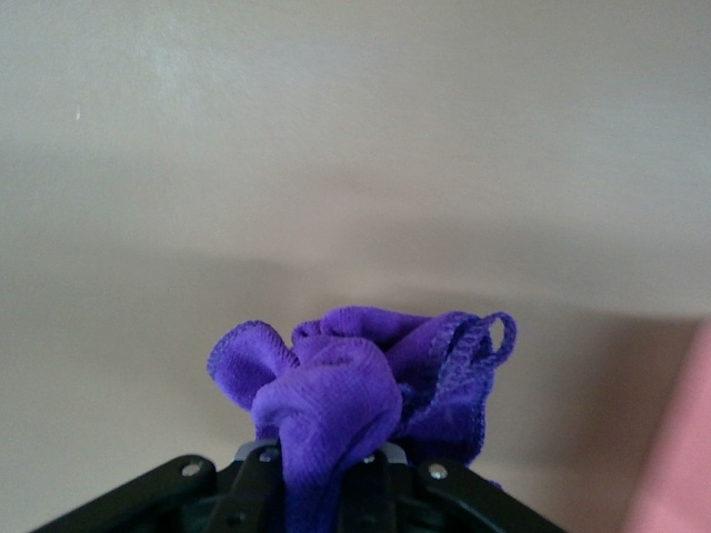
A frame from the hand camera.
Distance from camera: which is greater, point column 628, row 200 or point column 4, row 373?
point column 4, row 373
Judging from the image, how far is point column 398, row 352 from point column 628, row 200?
189 millimetres
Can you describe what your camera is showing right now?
A black gripper is holding a piece of purple fabric in front of a plain pale surface, with something pink at the lower right edge.
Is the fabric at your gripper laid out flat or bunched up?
Bunched up
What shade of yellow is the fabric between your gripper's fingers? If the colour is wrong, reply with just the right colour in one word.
Purple
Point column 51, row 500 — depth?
322 millimetres
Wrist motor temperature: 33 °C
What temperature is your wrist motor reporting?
My wrist motor is reporting 33 °C.
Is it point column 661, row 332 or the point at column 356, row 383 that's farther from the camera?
point column 661, row 332
